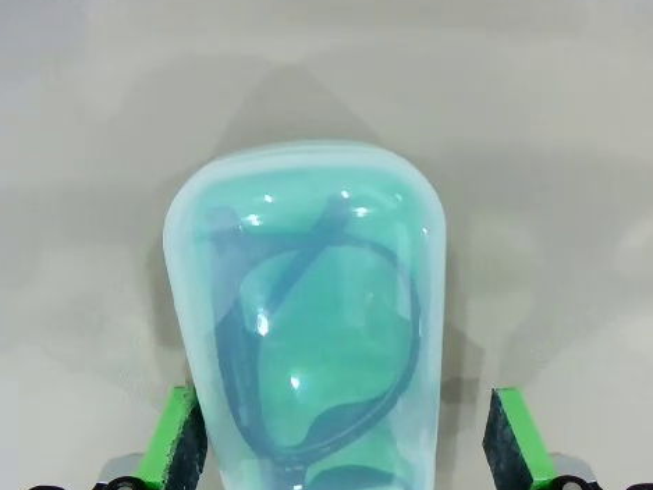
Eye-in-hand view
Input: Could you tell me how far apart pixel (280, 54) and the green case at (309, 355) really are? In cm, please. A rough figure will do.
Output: 7 centimetres.
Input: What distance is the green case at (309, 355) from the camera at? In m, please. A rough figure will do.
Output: 0.12 metres.
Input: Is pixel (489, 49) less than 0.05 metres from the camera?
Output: No.
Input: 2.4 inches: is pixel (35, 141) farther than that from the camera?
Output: Yes.
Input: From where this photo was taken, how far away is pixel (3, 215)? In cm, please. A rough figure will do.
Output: 12 centimetres.
